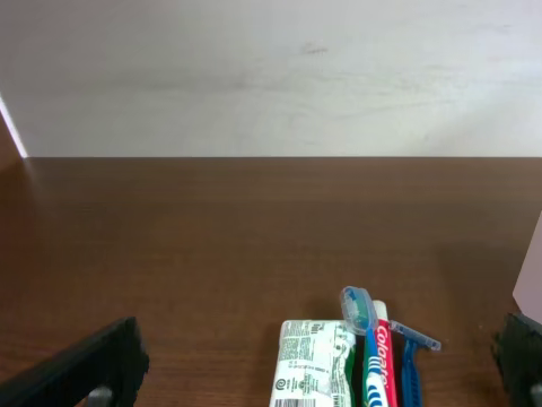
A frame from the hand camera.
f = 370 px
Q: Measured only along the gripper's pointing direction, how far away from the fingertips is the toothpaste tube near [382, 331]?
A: 13.6 centimeters
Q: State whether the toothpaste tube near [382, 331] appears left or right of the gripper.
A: Right
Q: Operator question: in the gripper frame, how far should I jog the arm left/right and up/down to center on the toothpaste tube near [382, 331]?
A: Right by 4.4 centimeters, then down by 13.6 centimeters
